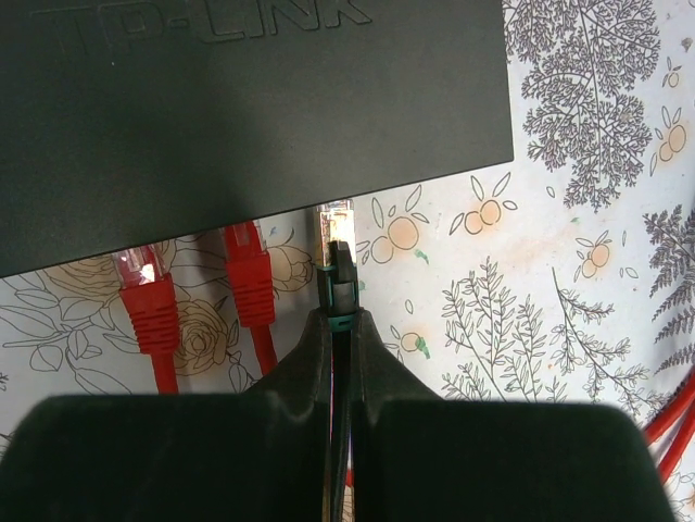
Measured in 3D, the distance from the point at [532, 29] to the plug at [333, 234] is 105 mm.
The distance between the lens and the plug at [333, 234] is 133 mm.
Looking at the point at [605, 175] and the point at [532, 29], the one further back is the point at [605, 175].
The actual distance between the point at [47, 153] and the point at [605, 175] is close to 194 mm.
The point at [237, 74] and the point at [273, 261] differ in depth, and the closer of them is the point at [237, 74].
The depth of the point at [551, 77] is 159 mm.
